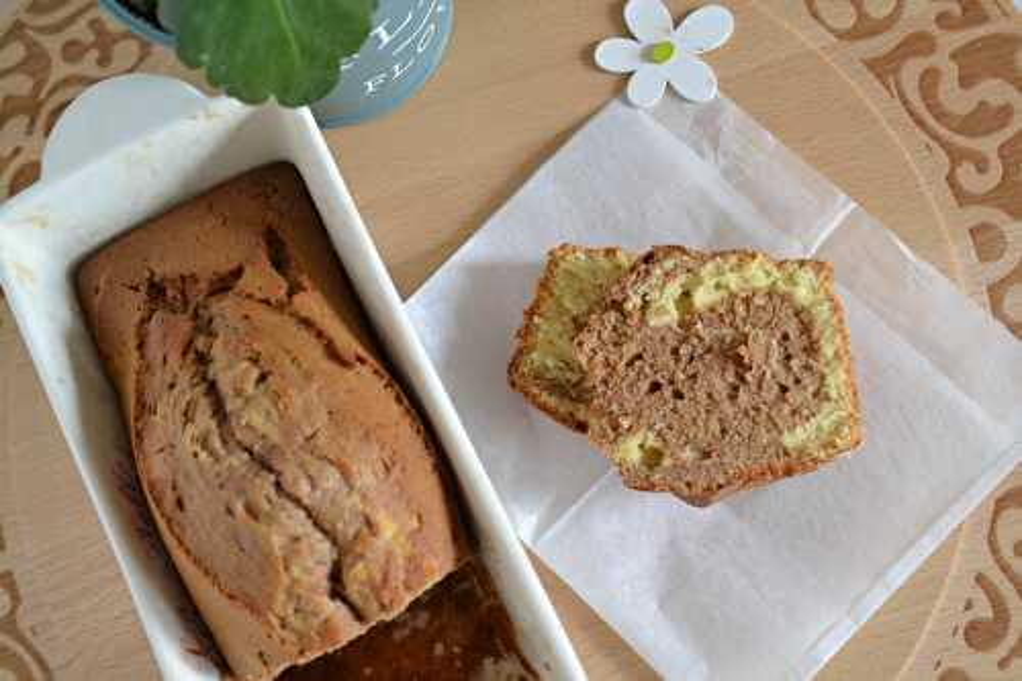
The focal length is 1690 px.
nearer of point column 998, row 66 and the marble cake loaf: the marble cake loaf
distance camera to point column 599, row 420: 26.4 inches
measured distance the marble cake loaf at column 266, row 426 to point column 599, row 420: 6.4 inches
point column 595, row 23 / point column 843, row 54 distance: 4.2 inches
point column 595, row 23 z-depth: 28.6 inches
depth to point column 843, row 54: 28.4 inches
